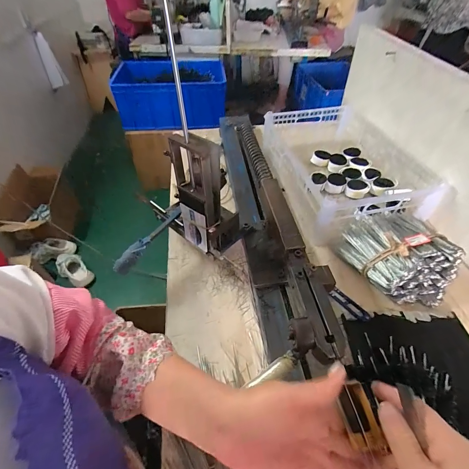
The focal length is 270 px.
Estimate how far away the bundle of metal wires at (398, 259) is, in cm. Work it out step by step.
Edge pixels: (350, 223), (445, 292)
Actual size ≈ 22.5 cm
Apparent size = √((445 - 350)² + (292 - 223)²) = 117 px
Depth = focal length × actual size / apparent size = 270 × 22.5 / 117 = 51.9 cm
